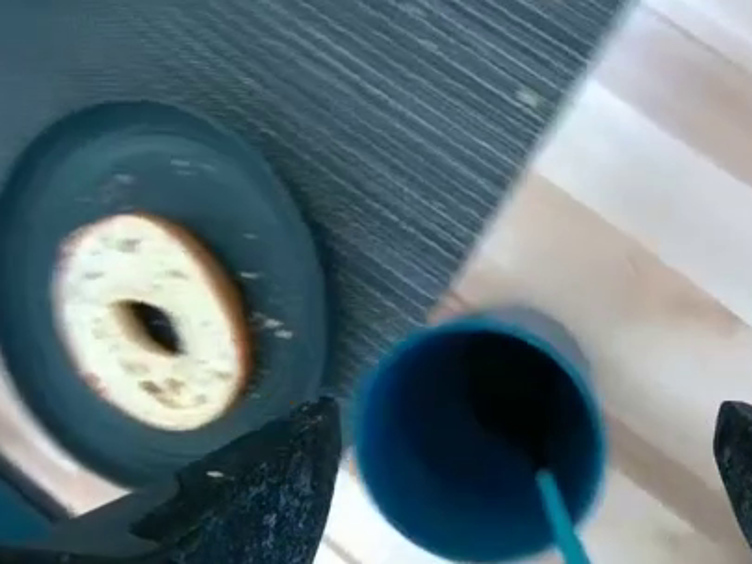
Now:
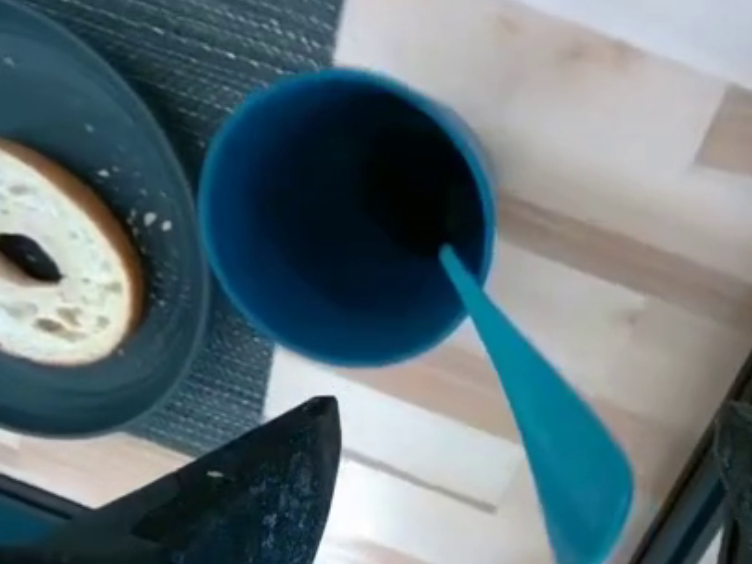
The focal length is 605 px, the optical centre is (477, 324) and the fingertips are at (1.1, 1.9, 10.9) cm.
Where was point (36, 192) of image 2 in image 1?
[188, 279]
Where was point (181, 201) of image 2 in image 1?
[309, 318]
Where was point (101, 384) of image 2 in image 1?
[178, 449]
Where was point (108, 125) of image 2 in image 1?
[266, 236]
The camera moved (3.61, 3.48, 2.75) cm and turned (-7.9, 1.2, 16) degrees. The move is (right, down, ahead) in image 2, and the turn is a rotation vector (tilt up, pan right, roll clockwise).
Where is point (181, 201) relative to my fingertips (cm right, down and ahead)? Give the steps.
In image 1: (309, 318)
Lens distortion: small
Corrected for the turn = (309, 318) rotated by (7.9, -1.2, -16) degrees = (288, 284)
Disparity in x = 288 - 181 = 107 px
Pixels from centre = 288 - 477 = -189 px
Depth = (focal length · move right - pixels from centre · move ahead) / disparity = (605 · 3.61 - (-189) · 2.75) / 107 = (2184.05 - (-519.75)) / 107 = 2703.8 / 107 = 25.3 cm
Right of the camera ≈ -12.5 cm
Down from the camera ≈ -5.2 cm
From the fingertips = (right, down, depth) - fingertips = (-12.5, -5.2, 25.3) - (1.1, 1.9, 10.9) = (-13.6, -7.1, 14.4) cm
If I closed now, would that point be between the fingertips? no
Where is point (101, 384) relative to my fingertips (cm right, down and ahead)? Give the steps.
In image 1: (178, 449)
Lens distortion: small
Corrected for the turn = (178, 449) rotated by (7.9, -1.2, -16) degrees = (205, 443)
Disparity in x = 205 - 101 = 104 px
Pixels from centre = 205 - 477 = -272 px
Depth = (focal length · move right - pixels from centre · move ahead) / disparity = (605 · 3.61 - (-272) · 2.75) / 104 = (2184.05 - (-748)) / 104 = 2932.05 / 104 = 28.2 cm
Right of the camera ≈ -17.8 cm
Down from the camera ≈ 2.9 cm
From the fingertips = (right, down, depth) - fingertips = (-17.8, 2.9, 28.2) - (1.1, 1.9, 10.9) = (-18.9, 1.0, 17.3) cm
If I closed now, would that point be between the fingertips? no
